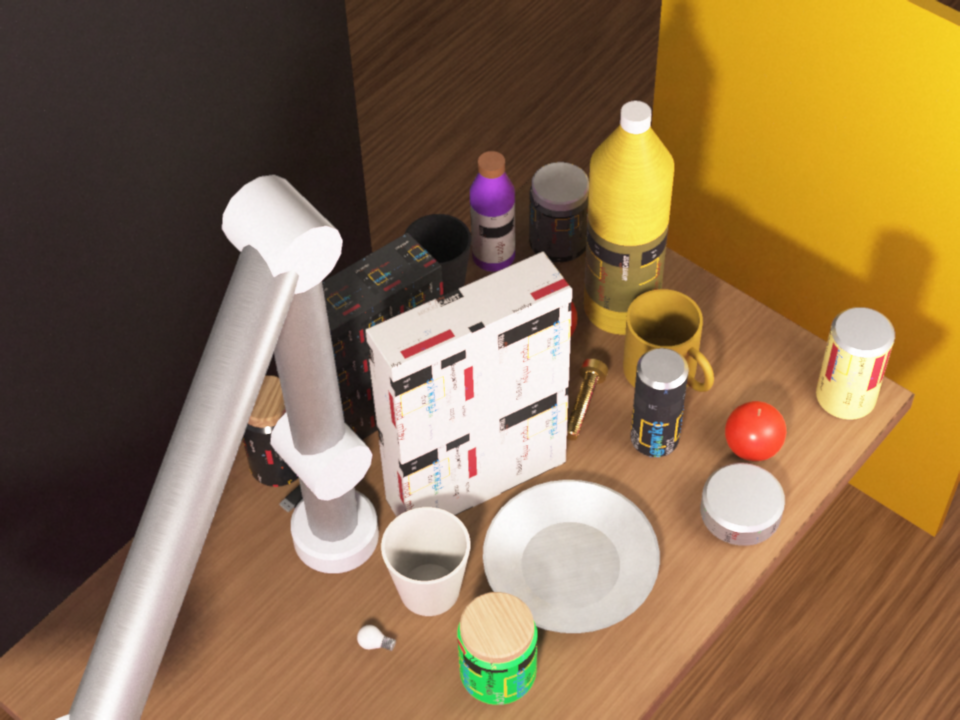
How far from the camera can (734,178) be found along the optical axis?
2265 millimetres

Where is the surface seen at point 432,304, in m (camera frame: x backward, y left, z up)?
(-1.579, 0.044, 0.052)

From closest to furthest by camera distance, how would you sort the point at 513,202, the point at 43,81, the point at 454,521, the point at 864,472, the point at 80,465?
the point at 454,521 < the point at 43,81 < the point at 513,202 < the point at 80,465 < the point at 864,472

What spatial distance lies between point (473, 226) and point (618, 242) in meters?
0.212

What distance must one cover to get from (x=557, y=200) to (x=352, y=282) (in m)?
0.313

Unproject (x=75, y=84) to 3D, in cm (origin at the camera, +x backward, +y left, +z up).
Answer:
(-183.9, 44.1, 30.0)

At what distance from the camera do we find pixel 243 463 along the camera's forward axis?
1833mm

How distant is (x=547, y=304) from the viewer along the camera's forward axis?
158.6 centimetres

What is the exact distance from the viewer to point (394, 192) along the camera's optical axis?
2923 mm

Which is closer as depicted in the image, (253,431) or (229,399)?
(229,399)

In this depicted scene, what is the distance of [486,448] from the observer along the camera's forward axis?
1720 mm

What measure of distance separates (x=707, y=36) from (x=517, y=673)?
0.907 m

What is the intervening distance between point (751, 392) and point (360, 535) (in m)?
0.470

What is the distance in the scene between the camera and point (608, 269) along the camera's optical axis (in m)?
1.845

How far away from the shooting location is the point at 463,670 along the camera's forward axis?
5.360ft

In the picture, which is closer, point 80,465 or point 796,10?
point 796,10

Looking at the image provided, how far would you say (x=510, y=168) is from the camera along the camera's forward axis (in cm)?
295.2
